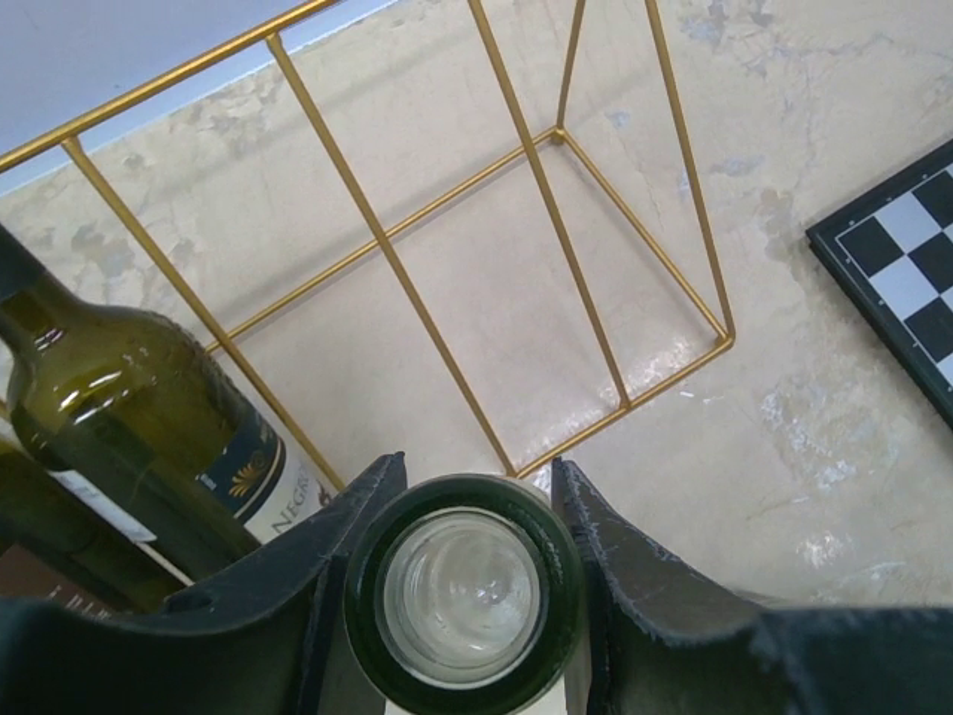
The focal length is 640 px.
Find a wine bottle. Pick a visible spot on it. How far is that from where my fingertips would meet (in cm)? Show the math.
Where the fingertips would meet: at (478, 468), depth ≈ 14.8 cm
Wine bottle: at (133, 413), depth ≈ 24.1 cm
Forward = object depth − fingertip depth = 24.1 − 14.8 = 9.3 cm
Right of the fingertips ≈ -13.7 cm
Down from the fingertips ≈ -0.5 cm
Total distance = √(forward² + right² + down²) = √(9.3² + (-13.7)² + (-0.5)²) = 16.6 cm
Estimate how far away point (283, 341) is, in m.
0.43
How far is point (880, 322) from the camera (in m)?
0.43
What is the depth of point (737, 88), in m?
0.49
